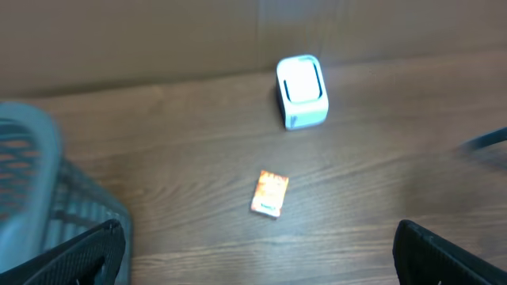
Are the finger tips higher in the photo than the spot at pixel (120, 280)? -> Yes
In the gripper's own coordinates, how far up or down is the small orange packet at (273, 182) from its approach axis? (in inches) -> 7.9 inches down
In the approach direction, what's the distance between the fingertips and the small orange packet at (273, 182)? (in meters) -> Approx. 0.323 meters
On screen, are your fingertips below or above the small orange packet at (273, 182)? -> Below
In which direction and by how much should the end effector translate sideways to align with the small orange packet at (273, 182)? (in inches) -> 1.4 inches to the right
